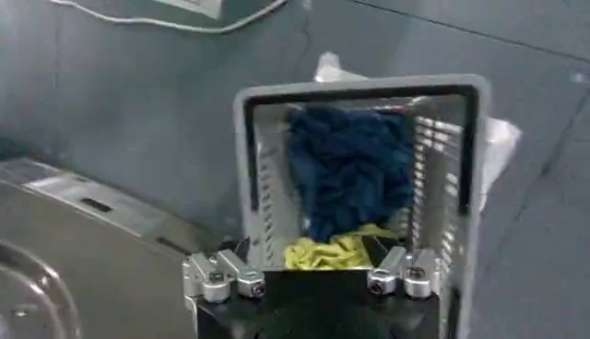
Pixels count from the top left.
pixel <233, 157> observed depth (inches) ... 21.5
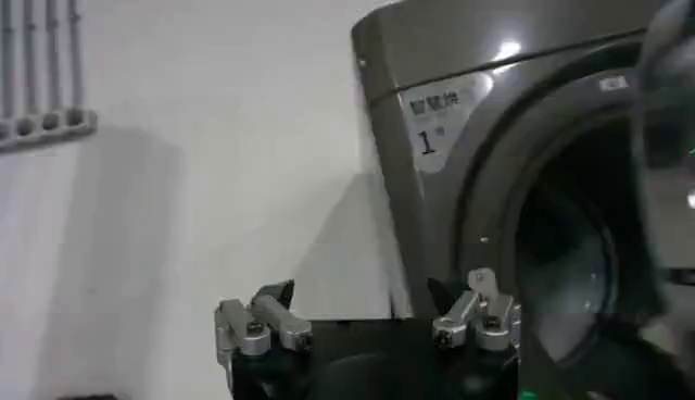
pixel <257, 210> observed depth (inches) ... 42.1
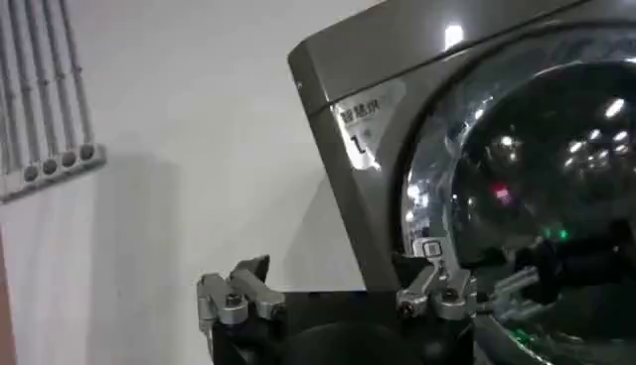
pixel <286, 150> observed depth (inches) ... 45.7
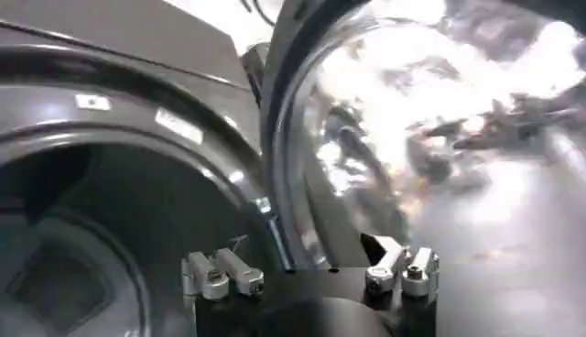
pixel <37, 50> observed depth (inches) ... 11.6
